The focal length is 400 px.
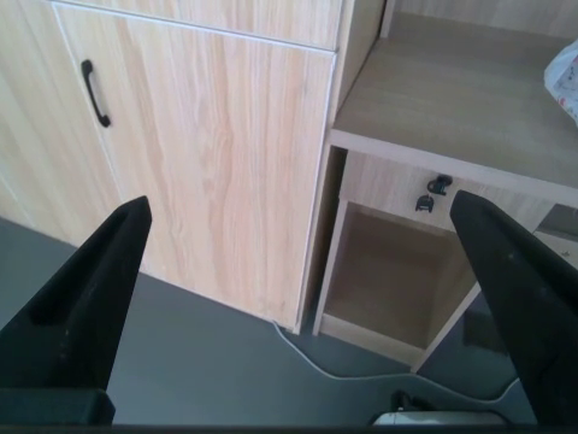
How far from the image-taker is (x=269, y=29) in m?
0.492

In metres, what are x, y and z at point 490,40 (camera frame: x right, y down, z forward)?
(0.371, -0.325, 0.759)

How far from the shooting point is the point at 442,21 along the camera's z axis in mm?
802

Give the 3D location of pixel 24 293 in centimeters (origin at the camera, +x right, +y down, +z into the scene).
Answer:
(-75.3, 21.8, 106.6)

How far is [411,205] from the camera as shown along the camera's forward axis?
24.48 inches

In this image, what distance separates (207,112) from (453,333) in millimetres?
878

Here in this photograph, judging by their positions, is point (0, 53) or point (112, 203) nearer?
point (0, 53)

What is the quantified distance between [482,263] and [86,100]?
72.3 centimetres

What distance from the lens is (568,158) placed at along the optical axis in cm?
55.1

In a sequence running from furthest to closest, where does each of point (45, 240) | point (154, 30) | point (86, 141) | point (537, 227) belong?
point (45, 240)
point (86, 141)
point (537, 227)
point (154, 30)

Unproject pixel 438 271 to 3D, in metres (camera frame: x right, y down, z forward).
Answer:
(0.390, 0.146, 1.056)

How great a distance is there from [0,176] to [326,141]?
2.917 feet

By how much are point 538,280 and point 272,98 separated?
0.503m

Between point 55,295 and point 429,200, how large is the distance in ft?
1.853

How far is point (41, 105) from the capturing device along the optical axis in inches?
28.27

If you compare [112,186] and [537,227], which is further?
[112,186]

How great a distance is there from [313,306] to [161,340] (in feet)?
1.351

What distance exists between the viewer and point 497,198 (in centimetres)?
56.7

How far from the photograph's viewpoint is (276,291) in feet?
2.938

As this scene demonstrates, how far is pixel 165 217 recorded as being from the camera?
83.6 cm

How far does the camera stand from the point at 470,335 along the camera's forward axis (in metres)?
1.078

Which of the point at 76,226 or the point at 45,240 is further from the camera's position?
the point at 45,240

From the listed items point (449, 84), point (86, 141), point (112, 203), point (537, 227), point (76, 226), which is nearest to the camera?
point (537, 227)
